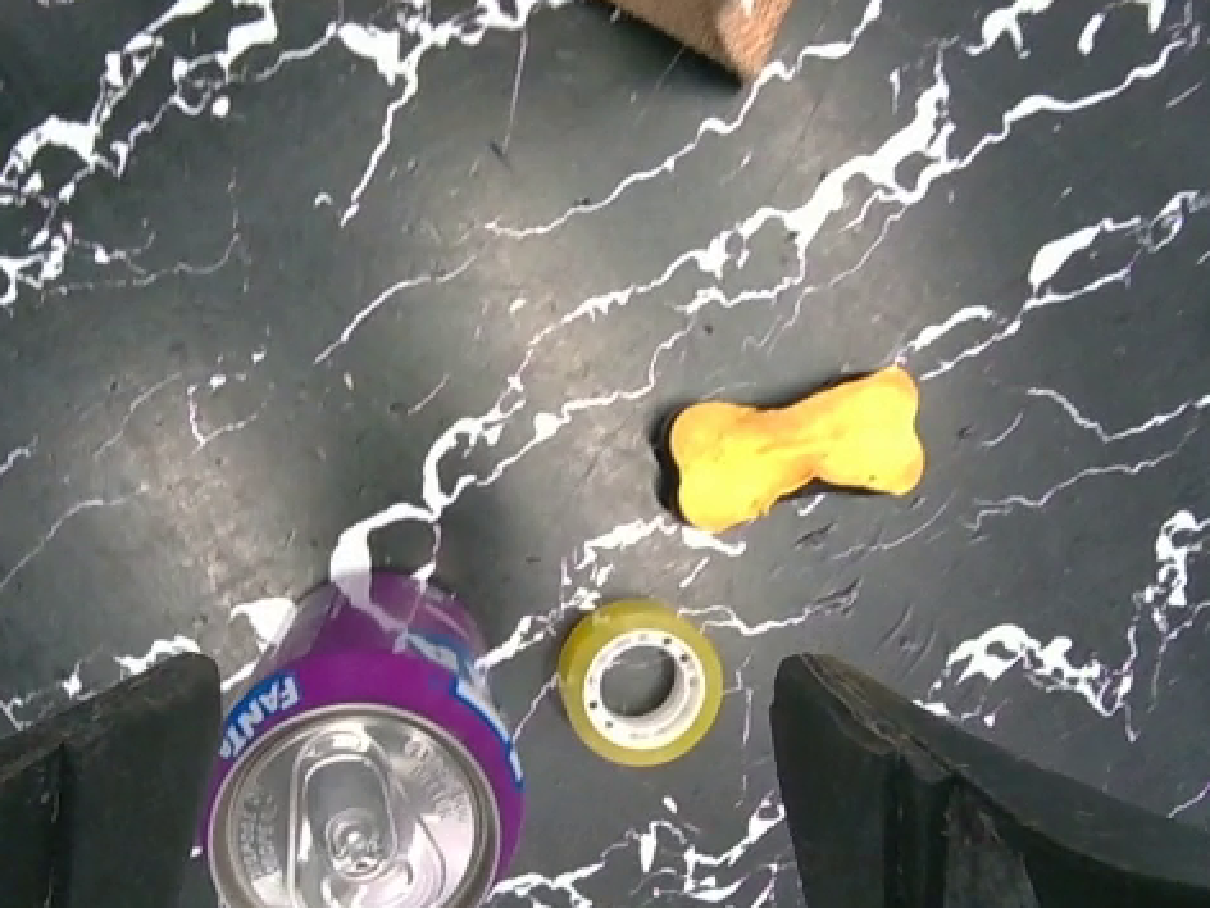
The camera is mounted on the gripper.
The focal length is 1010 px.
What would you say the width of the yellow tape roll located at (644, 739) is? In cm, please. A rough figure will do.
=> Probably around 5 centimeters.
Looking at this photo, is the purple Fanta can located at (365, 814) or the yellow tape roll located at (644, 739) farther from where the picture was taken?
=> That would be the yellow tape roll.
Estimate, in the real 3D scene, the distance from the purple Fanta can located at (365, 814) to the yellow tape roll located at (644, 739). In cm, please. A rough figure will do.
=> Looks like 13 centimeters.
